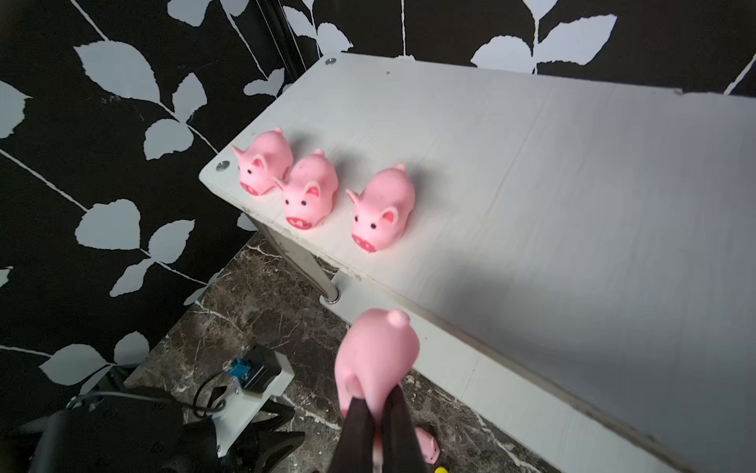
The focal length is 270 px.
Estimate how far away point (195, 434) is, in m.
0.252
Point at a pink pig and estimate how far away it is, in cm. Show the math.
Position in the image: (266, 160)
Edge pixels: (239, 173), (291, 151)
Span in pixels = sqrt((291 - 239)^2 + (173 - 151)^2) = 56 px
Actual span ≈ 4.1 cm
Distance = focal length * actual span / span in pixels = 270 * 4.1 / 56 = 19.8 cm
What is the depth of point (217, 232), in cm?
65.3
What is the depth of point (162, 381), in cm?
52.9
